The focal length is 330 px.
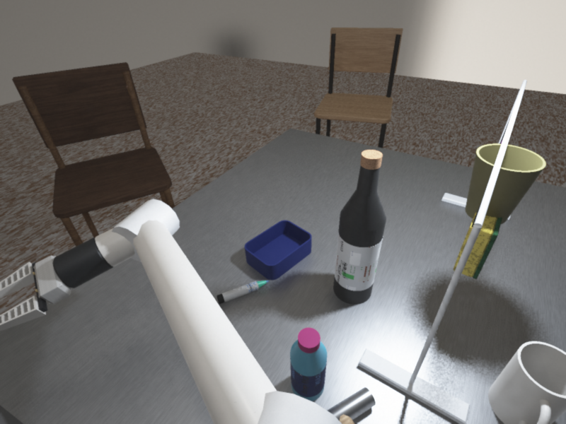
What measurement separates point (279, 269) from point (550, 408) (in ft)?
1.477

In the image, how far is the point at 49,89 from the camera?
4.304 feet

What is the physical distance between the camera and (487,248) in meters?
0.475

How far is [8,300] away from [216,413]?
5.591ft

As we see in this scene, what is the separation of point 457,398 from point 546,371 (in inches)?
4.91

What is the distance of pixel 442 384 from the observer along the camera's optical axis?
1.657 ft

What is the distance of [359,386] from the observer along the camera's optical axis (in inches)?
19.94

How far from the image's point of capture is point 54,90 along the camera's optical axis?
132.1 centimetres

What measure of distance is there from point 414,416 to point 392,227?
43.0 centimetres

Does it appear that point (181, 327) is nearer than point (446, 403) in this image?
Yes

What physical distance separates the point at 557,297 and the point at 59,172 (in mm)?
1754

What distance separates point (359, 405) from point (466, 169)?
0.836m

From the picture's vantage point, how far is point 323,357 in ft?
1.461

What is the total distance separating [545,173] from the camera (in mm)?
2175

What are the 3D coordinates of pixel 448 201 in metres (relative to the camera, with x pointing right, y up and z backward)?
(0.446, 0.028, -0.881)

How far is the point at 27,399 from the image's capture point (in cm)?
50.7

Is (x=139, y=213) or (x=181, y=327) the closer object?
(x=181, y=327)

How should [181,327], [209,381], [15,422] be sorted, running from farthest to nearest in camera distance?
[15,422] → [181,327] → [209,381]

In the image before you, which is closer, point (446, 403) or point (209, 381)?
point (209, 381)

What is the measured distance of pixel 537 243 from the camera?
0.748 meters

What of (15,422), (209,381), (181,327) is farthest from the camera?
(15,422)

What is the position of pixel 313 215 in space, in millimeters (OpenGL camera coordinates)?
(79, -8, -858)

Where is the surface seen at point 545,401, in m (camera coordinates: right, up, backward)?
(0.317, -0.229, -0.394)
